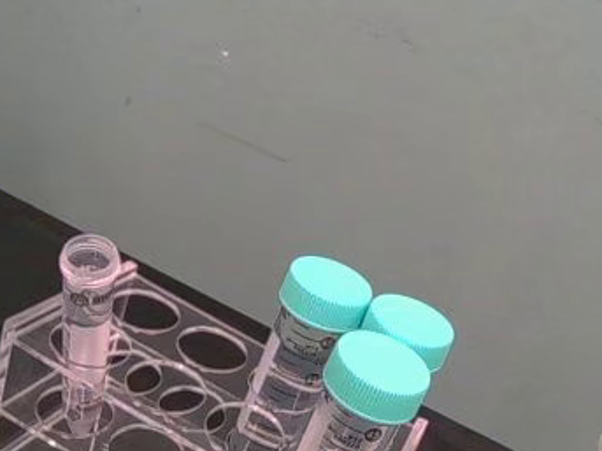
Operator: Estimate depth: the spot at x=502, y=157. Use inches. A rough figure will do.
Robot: 28
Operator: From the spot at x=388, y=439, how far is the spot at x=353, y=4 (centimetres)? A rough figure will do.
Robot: 57
